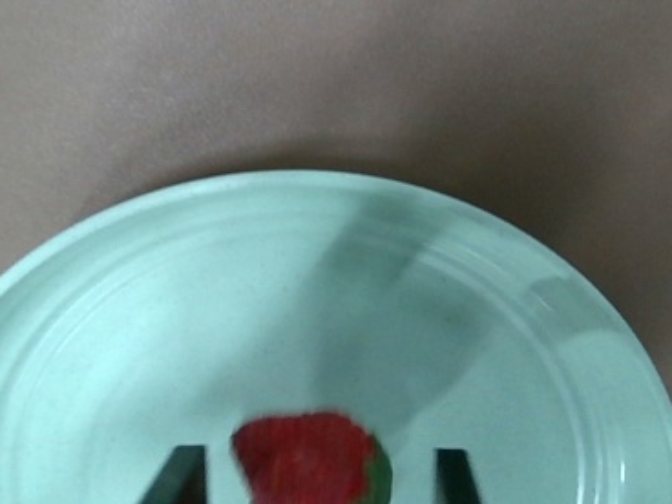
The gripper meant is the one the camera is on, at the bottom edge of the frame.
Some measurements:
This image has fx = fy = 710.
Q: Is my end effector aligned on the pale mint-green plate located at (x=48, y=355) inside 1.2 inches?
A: no
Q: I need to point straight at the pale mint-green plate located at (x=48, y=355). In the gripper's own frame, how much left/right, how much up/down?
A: left 2.7 inches and up 1.1 inches
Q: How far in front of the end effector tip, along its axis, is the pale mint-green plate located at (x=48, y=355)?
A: 0.5 inches
